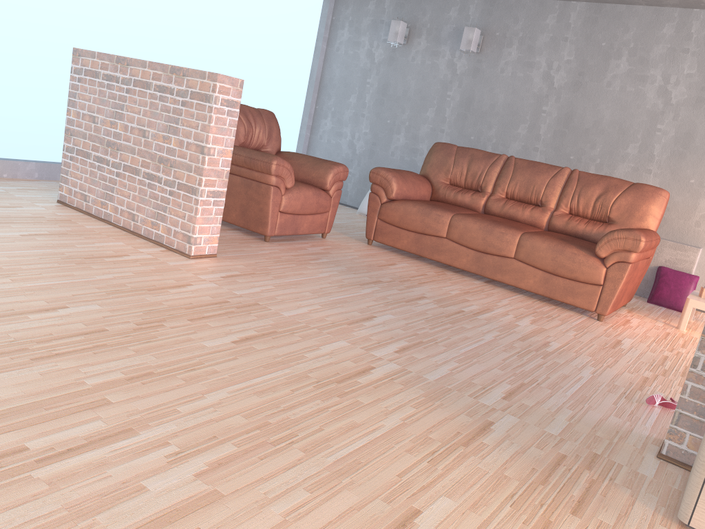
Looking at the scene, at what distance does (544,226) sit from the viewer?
490 cm

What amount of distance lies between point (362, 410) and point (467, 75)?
5.07 meters

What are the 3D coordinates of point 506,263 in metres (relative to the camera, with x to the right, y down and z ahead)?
(1.13, -0.01, 4.47)

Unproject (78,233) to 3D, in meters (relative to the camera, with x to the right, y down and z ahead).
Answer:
(-1.61, -0.18, 3.59)

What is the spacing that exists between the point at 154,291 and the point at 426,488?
5.56 feet

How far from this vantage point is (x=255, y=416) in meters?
1.91

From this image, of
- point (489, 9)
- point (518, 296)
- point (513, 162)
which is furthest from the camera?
point (489, 9)

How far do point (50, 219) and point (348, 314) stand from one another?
2033 mm

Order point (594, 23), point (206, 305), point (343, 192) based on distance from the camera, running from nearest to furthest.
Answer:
point (206, 305), point (594, 23), point (343, 192)

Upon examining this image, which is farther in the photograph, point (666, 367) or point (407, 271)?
point (407, 271)

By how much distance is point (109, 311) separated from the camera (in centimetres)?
250

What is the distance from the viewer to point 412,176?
530 cm

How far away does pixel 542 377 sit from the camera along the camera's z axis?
2.80m

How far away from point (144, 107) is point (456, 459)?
2.86 metres

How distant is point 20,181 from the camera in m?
4.75

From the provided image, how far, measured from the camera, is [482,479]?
1.82 metres

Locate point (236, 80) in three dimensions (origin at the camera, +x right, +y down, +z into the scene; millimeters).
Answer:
(-655, -1040, 3449)

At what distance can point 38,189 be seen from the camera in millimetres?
4582

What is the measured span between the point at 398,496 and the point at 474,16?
5.74 m

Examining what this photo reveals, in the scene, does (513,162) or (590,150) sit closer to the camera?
(513,162)

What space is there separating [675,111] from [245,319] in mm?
4472

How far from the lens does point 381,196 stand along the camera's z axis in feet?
16.5

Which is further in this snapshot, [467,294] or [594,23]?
[594,23]
